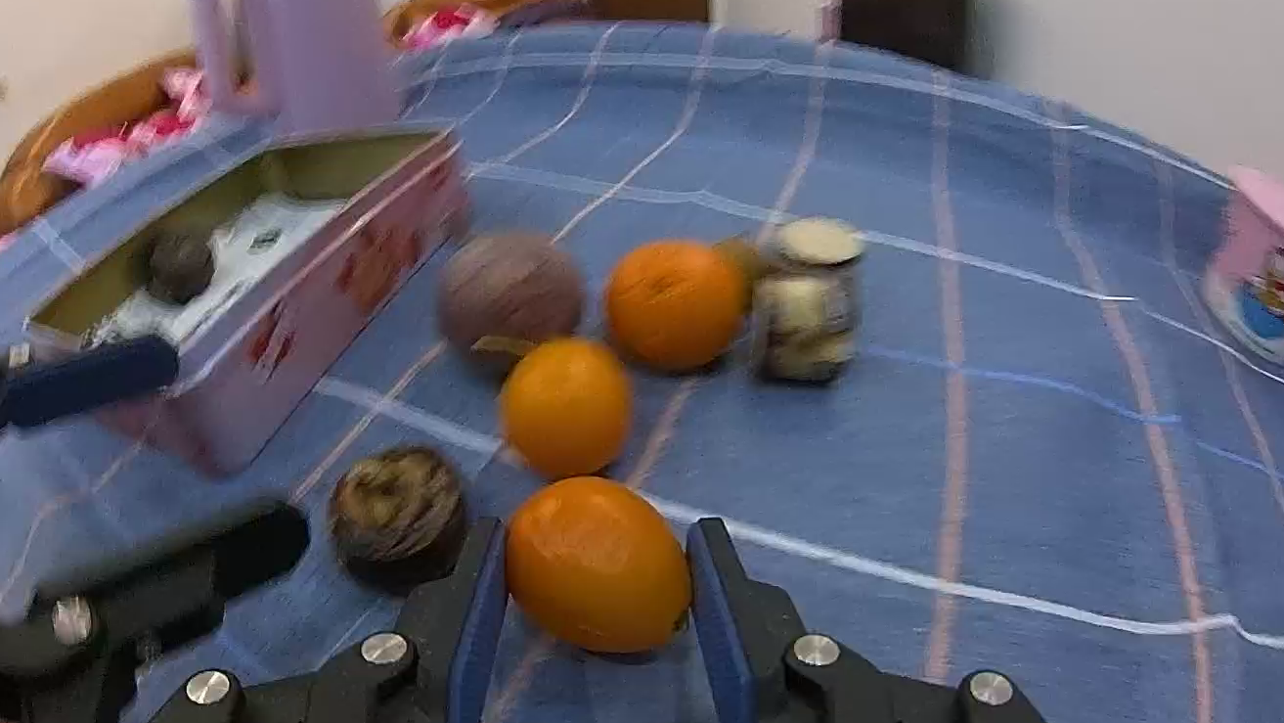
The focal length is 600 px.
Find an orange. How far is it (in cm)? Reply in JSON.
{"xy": [595, 563], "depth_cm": 10.6}
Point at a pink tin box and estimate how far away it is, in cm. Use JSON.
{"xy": [290, 320], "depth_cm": 19.1}
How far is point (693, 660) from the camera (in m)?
0.122
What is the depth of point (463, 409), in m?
0.189
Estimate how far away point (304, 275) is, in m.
0.194
